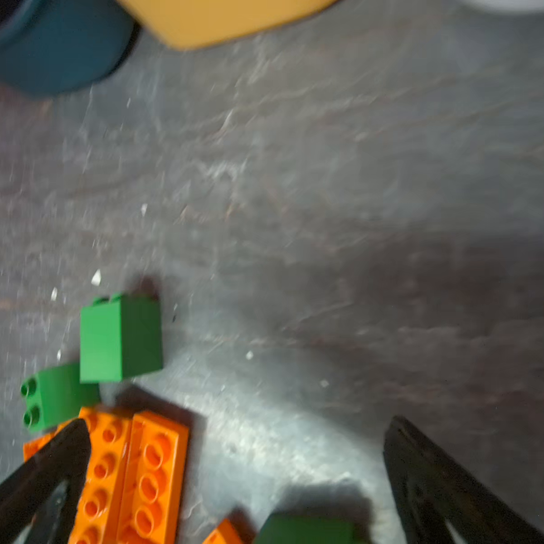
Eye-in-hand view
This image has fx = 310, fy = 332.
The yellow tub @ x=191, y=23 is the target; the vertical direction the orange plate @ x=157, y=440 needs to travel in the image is up.
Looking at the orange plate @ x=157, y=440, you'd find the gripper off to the right in this shot.
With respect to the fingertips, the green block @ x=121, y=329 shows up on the left side of the frame.
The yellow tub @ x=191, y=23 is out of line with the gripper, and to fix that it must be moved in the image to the right.
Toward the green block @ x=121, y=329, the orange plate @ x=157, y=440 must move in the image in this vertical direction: up.
